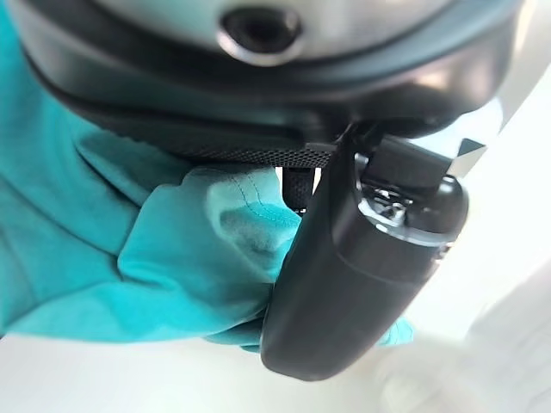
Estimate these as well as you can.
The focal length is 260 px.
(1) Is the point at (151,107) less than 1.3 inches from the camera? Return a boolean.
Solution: false
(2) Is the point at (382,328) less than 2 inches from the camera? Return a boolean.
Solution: false
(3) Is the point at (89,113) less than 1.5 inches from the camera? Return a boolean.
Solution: false
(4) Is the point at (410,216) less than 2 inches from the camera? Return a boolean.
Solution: false
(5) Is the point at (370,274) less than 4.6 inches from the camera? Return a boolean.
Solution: true
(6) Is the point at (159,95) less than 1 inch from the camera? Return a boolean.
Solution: false
